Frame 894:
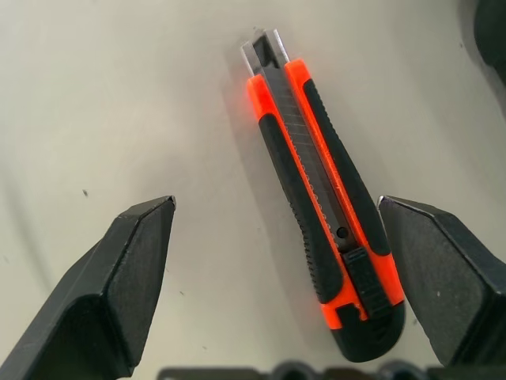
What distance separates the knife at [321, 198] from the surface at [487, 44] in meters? 0.099 m
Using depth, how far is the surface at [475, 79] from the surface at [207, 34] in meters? 0.118 m
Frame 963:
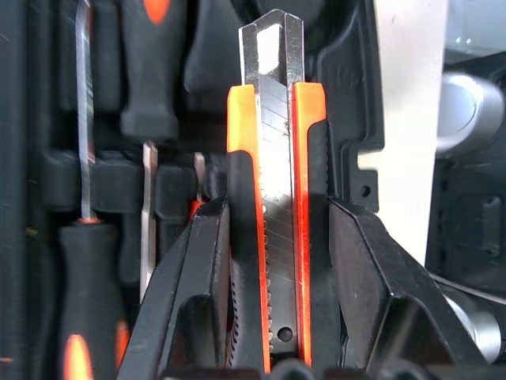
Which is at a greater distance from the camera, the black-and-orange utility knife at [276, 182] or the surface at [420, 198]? The surface at [420, 198]
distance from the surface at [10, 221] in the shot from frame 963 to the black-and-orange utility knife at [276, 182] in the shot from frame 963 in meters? 0.095 m
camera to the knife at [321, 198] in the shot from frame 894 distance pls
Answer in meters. 0.122 m
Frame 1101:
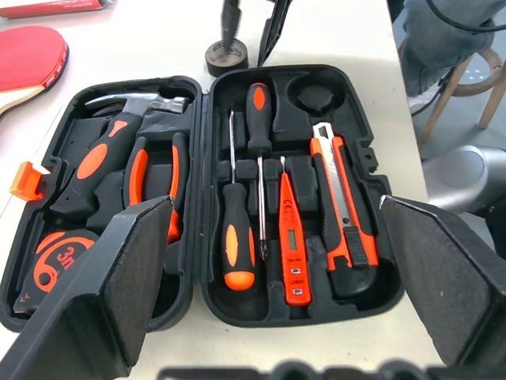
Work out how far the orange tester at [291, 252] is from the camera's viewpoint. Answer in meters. 0.217 m
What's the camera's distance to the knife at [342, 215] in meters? 0.234 m
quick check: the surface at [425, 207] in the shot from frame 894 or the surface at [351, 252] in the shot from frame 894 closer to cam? The surface at [425, 207] in the shot from frame 894
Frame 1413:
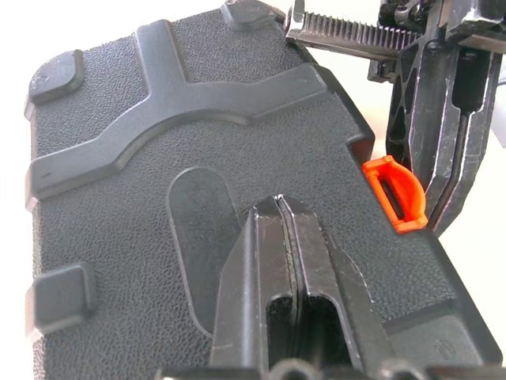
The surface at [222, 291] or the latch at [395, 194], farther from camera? The latch at [395, 194]
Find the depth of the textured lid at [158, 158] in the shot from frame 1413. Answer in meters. 0.116 m
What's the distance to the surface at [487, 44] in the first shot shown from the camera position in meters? 0.131 m
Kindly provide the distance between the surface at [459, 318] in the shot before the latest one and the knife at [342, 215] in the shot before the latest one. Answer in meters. 0.170 m
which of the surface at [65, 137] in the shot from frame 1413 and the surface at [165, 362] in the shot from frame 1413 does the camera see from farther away The surface at [65, 137] in the shot from frame 1413
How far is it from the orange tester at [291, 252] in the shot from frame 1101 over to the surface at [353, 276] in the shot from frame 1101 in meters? 0.045 m
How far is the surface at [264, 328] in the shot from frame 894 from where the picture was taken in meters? 0.125 m
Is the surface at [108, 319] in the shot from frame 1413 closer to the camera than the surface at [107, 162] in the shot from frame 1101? Yes
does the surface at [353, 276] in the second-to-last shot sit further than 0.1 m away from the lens Yes
